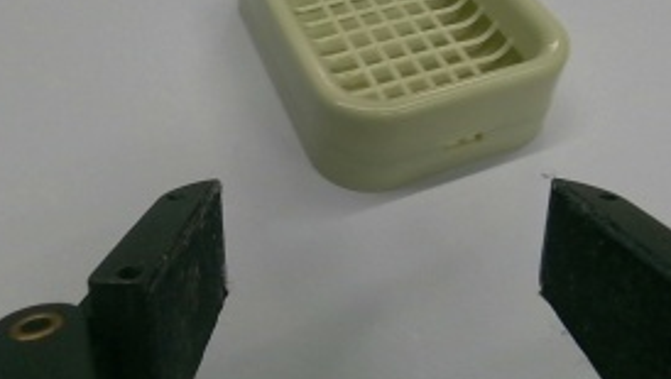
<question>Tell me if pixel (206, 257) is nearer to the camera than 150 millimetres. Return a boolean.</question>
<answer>true</answer>
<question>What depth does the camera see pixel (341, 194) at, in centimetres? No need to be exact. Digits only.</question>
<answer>17</answer>
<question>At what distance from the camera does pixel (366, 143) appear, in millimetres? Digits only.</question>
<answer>152</answer>
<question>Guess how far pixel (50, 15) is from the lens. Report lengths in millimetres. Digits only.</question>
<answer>219</answer>
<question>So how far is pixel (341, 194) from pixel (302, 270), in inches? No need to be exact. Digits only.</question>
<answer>1</answer>
